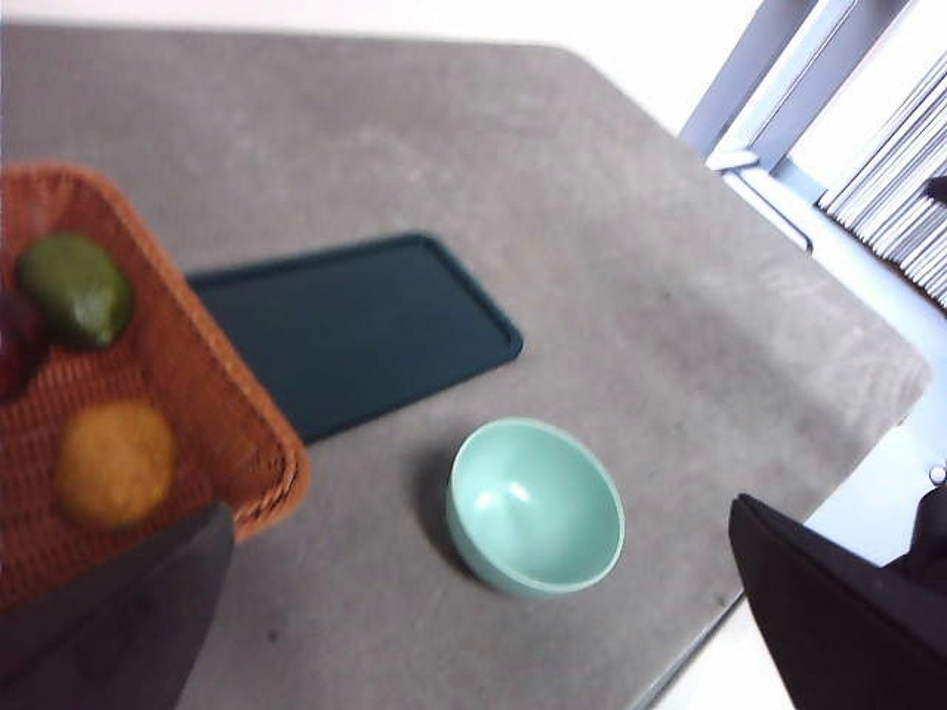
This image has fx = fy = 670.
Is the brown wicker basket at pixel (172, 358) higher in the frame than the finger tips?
Yep.
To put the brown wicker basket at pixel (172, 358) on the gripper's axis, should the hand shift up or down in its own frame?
Down.
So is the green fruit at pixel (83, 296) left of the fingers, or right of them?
Left.
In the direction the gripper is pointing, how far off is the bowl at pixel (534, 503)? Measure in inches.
12.1 inches.
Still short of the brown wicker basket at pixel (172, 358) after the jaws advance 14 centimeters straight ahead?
Yep.
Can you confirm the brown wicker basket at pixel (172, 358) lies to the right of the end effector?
Nope.
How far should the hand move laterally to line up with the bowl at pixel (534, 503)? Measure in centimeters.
3.5 centimeters right.
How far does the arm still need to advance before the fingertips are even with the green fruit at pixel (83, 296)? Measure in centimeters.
27.0 centimeters.
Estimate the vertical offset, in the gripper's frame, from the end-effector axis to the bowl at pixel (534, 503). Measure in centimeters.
19.7 centimeters down.
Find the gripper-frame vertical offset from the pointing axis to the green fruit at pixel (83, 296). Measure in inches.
1.3 inches down.
